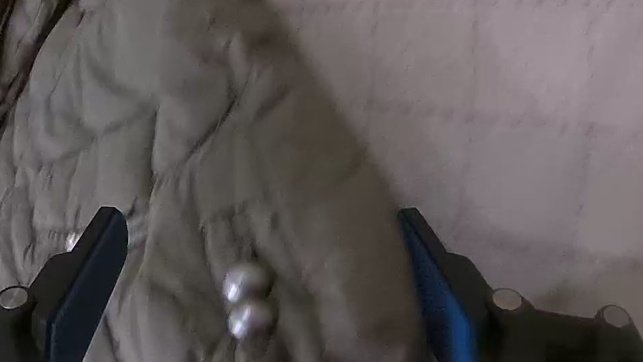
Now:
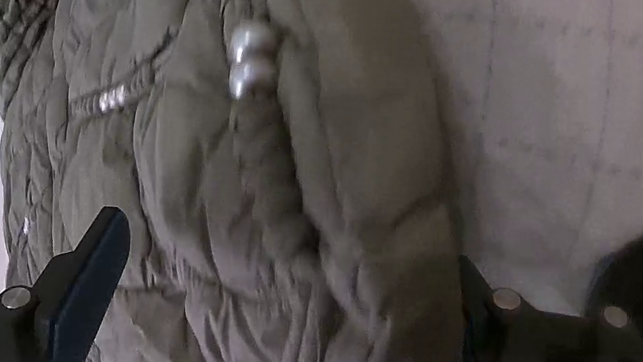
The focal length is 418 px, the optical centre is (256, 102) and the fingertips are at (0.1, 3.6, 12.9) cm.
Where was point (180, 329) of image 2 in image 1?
out of view
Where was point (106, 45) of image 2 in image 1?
[69, 185]
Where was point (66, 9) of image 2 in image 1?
[25, 117]
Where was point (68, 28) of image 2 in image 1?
[29, 142]
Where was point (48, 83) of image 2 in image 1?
[11, 188]
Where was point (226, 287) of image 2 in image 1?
out of view
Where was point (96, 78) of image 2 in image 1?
[62, 216]
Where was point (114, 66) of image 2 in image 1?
[79, 212]
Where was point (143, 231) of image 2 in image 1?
out of view
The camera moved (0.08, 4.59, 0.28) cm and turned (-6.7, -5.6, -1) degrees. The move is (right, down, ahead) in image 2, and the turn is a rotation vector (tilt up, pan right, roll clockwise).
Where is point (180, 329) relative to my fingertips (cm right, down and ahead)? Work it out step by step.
In image 1: out of view, so can't triangulate
Depth by eye ≈ 14.6 cm
Right of the camera ≈ -3.0 cm
Down from the camera ≈ 8.9 cm
From the fingertips = (right, down, depth) − fingertips = (-3.0, 8.9, 14.6) − (0.1, 3.6, 12.9) = (-3.1, 5.3, 1.7) cm
Between the fingers? no
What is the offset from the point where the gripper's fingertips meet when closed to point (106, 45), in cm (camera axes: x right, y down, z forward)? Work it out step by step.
In image 1: (69, 185)
Lens distortion: too large to triangulate
Depth by eye ≈ 19.6 cm
Right of the camera ≈ -7.4 cm
Down from the camera ≈ -2.8 cm
From the fingertips = (right, down, depth) − fingertips = (-7.4, -2.8, 19.6) − (0.1, 3.6, 12.9) = (-7.5, -6.4, 6.7) cm
Between the fingers? no
